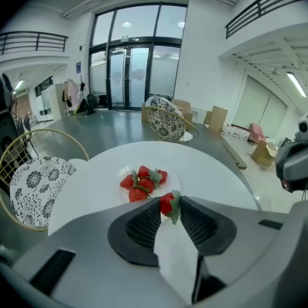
depth to the red leafy strawberry seen at 165,207: 0.108 m
camera range gap pixel 123,153 over pixel 199,188: 0.096 m
pixel 101,180 depth estimate: 0.211 m
Distance (the red leafy strawberry seen at 165,207, pixel 114,126): 2.733 m
closer: pixel 116,126 or pixel 115,142: pixel 115,142
3D dist pixel 116,126 to pixel 115,142: 0.808 m
